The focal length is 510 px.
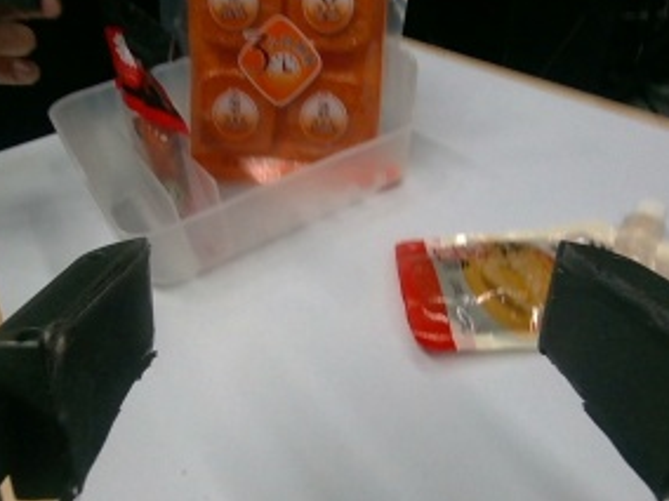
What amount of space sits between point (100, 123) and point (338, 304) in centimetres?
23.1

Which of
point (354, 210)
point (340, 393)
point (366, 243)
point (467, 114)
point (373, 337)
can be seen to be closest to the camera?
point (340, 393)

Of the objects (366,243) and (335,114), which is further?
(335,114)

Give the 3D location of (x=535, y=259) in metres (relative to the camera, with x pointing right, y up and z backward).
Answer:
(0.115, -0.005, -0.304)

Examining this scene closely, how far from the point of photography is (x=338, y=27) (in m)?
0.36

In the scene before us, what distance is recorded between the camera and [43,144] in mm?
496

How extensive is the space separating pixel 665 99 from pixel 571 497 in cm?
195.2

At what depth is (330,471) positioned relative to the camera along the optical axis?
23.1cm

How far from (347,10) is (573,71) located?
55.01 inches

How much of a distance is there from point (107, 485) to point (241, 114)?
0.882 feet

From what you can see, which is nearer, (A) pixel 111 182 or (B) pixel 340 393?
(B) pixel 340 393

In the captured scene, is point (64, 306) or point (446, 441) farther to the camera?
point (446, 441)

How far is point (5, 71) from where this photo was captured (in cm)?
30.3

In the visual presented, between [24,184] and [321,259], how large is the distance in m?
0.30

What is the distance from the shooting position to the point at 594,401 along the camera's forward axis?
0.09 m

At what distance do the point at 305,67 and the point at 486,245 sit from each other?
18.2cm

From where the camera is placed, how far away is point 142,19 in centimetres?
27.2

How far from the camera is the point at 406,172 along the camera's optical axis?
1.354ft

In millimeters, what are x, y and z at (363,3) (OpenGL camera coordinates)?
(20, 173, -357)

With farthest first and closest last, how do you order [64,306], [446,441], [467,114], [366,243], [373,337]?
[467,114] → [366,243] → [373,337] → [446,441] → [64,306]

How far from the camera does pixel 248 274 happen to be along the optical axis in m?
0.33

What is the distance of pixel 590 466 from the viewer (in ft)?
0.75

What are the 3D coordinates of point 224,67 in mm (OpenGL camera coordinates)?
(-83, 139, -380)
